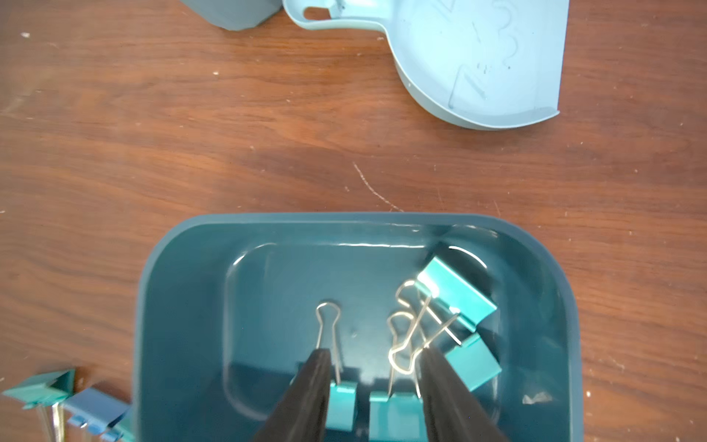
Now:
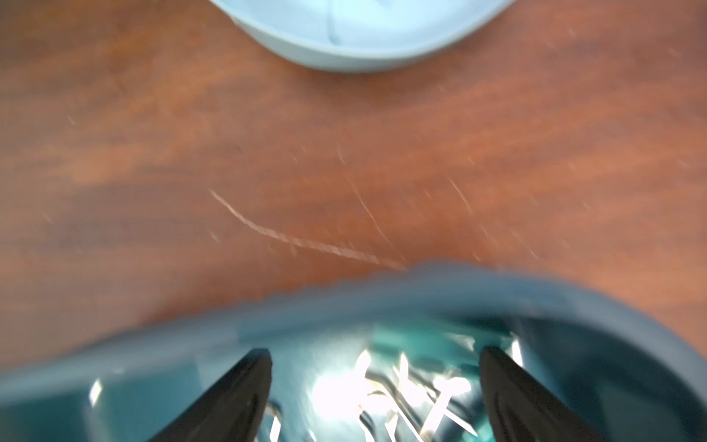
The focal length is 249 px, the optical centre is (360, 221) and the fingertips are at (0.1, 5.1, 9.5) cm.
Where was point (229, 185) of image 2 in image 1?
[365, 162]
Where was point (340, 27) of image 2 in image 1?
[455, 101]
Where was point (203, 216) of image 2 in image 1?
[344, 174]
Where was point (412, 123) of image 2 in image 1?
[481, 162]
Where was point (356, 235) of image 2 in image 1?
[429, 212]
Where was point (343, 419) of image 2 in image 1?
[378, 320]
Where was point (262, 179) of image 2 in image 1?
[386, 165]
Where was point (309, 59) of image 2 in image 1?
[434, 110]
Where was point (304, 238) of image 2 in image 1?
[399, 206]
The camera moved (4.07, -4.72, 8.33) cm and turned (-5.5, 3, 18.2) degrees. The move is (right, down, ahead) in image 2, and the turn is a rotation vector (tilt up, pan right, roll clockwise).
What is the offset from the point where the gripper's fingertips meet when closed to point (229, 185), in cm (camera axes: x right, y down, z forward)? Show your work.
Match in image 1: (365, 162)
Lens distortion: small
With the camera's turn undone = (365, 162) rotated by (5.5, -3, -18.2) degrees = (329, 140)
Shift in x = 329 - 229 = 100 px
Pixels from centre = 329 - 360 = -31 px
Depth = (focal length × move right - pixels from centre × move ahead) / shift = (249 × 4.07 - (-31) × 8.33) / 100 = (1013.43 - (-258.23)) / 100 = 1271.66 / 100 = 12.7 cm
Right of the camera = (x - centre x) × depth / focal length = (229 - 360) × 12.7 / 249 = -6.7 cm
Down from the camera = (y - centre y) × depth / focal length = (185 - 221) × 12.7 / 249 = -1.8 cm
Offset = (right, down, depth) - fingertips = (-6.7, -1.8, 12.7) - (0.1, 5.1, 9.5) = (-6.8, -6.9, 3.2) cm
Between the fingers? no
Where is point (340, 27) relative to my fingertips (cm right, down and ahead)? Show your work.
Match in image 1: (455, 101)
Lens distortion: small, but non-square pixels can throw off triangulation
Estimated depth ≈ 10.1 cm
Right of the camera ≈ -0.8 cm
Down from the camera ≈ -7.4 cm
Offset = (right, down, depth) - fingertips = (-0.8, -7.4, 10.1) - (0.1, 5.1, 9.5) = (-0.9, -12.5, 0.6) cm
Between the fingers? no
